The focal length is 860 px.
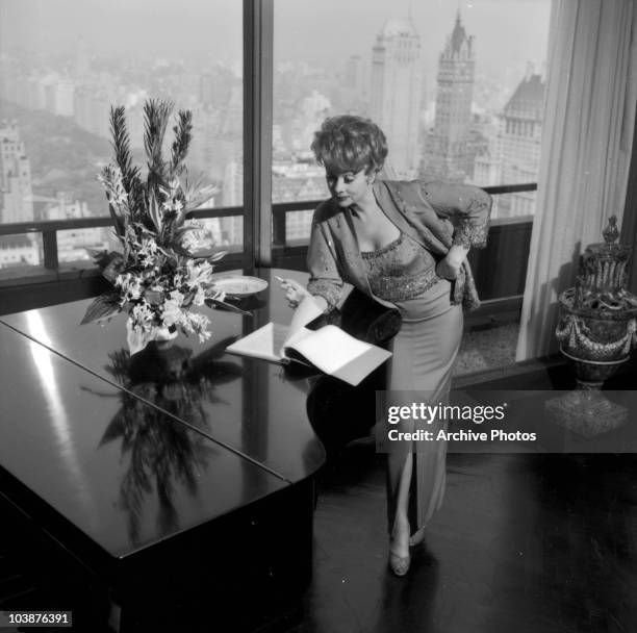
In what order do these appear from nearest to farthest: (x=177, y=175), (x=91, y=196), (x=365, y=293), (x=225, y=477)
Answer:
(x=225, y=477) → (x=177, y=175) → (x=365, y=293) → (x=91, y=196)

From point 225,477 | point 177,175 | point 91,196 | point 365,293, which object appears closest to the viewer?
point 225,477

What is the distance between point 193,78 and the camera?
11.9 ft

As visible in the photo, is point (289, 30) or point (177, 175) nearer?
point (177, 175)

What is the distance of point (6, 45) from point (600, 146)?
8.80 feet

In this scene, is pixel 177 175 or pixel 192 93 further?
pixel 192 93

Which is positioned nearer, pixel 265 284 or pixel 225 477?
pixel 225 477

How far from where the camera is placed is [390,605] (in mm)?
2801

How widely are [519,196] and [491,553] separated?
180 centimetres

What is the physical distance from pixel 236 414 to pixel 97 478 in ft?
1.46

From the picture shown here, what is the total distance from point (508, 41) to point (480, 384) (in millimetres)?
1666

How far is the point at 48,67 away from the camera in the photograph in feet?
10.9

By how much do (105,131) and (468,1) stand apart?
5.43 ft

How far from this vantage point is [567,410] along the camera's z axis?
4.18 metres

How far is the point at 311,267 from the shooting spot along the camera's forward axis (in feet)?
9.32

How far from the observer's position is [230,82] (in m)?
3.78

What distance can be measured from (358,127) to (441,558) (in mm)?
1546

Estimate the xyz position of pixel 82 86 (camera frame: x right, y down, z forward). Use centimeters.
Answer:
(-94, -91, 343)

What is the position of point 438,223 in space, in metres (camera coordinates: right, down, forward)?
(0.39, -0.30, 2.81)

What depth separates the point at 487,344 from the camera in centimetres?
443

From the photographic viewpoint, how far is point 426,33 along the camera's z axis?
3.72 metres

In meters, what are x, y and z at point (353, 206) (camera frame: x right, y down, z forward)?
(0.11, -0.35, 2.77)

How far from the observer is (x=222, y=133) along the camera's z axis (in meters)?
3.83
